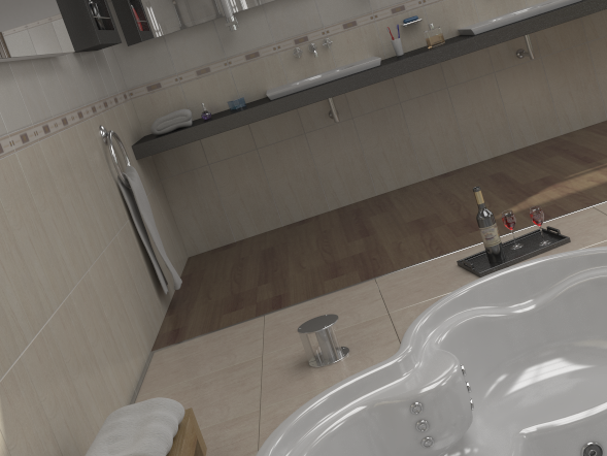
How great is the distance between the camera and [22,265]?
9.20 feet

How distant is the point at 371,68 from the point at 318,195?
943 millimetres

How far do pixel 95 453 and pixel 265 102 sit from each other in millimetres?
2876

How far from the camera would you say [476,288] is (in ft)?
11.1

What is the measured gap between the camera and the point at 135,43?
5294mm

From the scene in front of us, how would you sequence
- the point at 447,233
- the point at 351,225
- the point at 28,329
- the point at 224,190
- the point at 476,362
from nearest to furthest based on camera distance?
the point at 28,329, the point at 476,362, the point at 447,233, the point at 351,225, the point at 224,190

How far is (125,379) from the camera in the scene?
11.5 ft

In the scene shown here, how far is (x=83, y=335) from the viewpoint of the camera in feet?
10.4

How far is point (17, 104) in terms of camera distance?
128 inches

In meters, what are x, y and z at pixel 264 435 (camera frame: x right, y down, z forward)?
(-0.11, 0.62, 2.78)

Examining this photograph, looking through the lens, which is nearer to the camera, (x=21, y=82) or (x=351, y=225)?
(x=21, y=82)

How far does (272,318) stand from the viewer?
12.8 feet

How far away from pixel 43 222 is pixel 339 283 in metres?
1.41

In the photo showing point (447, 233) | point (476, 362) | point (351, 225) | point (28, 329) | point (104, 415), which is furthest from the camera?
point (351, 225)

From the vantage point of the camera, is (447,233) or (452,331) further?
(447,233)

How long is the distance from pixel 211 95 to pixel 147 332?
1.86m

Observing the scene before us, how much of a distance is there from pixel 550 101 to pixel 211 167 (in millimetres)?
2112

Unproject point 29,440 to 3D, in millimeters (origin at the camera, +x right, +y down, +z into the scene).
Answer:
(-706, 546, 2458)

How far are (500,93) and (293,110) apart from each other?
1.27 m

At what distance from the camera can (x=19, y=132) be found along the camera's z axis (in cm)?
317

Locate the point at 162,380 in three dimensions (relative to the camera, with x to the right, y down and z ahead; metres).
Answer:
(-0.54, 0.58, 3.60)

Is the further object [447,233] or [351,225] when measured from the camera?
[351,225]

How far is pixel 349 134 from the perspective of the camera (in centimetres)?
552
